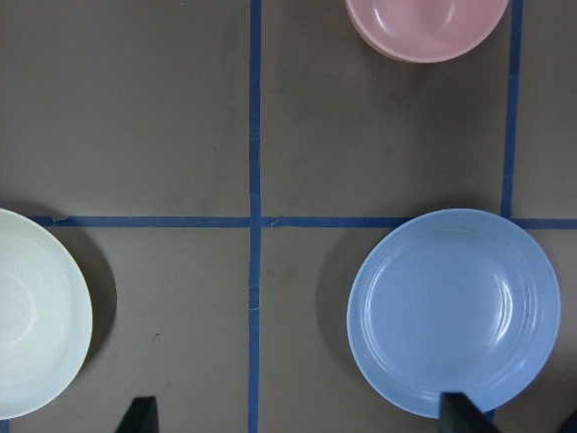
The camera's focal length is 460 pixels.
With the pink plate located at (408, 30) as the fixed target, is the blue plate located at (454, 305) moved down or up in the image?
A) up
B) down
A
What horizontal direction, left or right, takes the blue plate located at (454, 305) to the white plate located at (15, 295) in this picture?
A) right
B) left
B
For the white plate located at (15, 295), the stationary target, which direction must the pink plate located at (408, 30) be moved horizontally in the image?
A) left
B) right
A
Where is the pink plate located at (408, 30) vertically in the frame compared to the white plate located at (15, 295), up or down?
A) down
B) up
B
Would the gripper's fingertips be short of the white plate located at (15, 295) after a 20 centimeters push forward?
A) Yes
B) No
A
